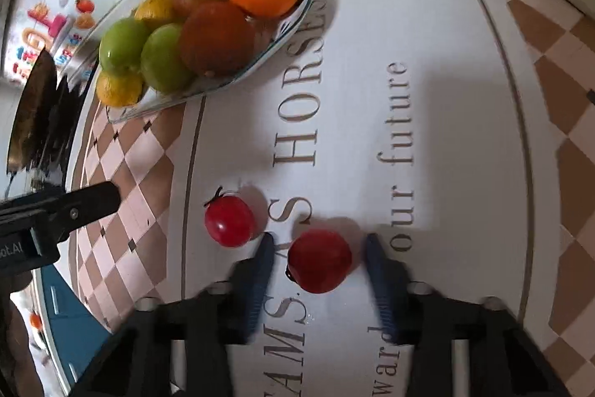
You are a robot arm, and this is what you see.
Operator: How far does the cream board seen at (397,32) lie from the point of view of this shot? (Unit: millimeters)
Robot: Around 147 mm.
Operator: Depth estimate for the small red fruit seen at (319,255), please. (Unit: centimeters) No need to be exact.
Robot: Around 11 cm.
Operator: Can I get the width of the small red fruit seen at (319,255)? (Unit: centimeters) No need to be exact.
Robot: Around 3 cm.
